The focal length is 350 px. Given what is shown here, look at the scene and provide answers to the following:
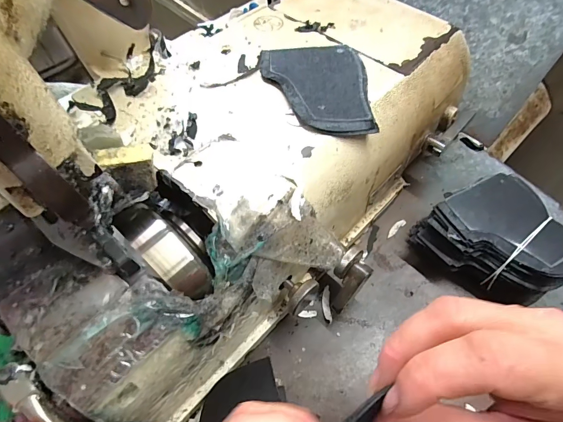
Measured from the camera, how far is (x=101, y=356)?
0.711 feet

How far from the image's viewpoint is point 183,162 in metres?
0.277

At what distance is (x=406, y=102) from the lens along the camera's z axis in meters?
0.324

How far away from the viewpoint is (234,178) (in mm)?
268

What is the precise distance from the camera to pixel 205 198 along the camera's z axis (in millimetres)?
259

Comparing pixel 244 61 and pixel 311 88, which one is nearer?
pixel 311 88

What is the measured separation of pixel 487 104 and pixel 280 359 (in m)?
0.401

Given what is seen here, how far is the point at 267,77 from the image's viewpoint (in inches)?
12.65

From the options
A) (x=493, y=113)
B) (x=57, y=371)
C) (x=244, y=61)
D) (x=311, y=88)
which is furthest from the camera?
(x=493, y=113)

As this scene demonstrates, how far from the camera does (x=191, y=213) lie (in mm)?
289

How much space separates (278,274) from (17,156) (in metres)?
0.176

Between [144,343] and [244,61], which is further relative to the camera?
[244,61]

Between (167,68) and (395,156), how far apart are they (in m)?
0.234

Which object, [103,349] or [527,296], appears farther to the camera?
[527,296]

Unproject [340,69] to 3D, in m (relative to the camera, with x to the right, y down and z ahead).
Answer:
(0.055, -0.131, 0.320)

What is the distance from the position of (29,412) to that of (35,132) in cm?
16.1

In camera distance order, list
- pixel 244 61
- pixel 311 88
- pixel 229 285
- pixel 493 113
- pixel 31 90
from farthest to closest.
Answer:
1. pixel 493 113
2. pixel 244 61
3. pixel 311 88
4. pixel 229 285
5. pixel 31 90

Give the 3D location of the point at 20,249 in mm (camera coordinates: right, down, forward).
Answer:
(-172, 26, 249)

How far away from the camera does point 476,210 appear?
32.5 centimetres

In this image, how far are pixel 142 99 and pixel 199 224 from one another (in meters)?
0.130

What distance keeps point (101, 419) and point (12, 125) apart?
0.568 feet

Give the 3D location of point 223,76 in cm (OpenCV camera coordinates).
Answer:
(-5.3, -12.5, 33.1)

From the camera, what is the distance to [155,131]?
296 millimetres
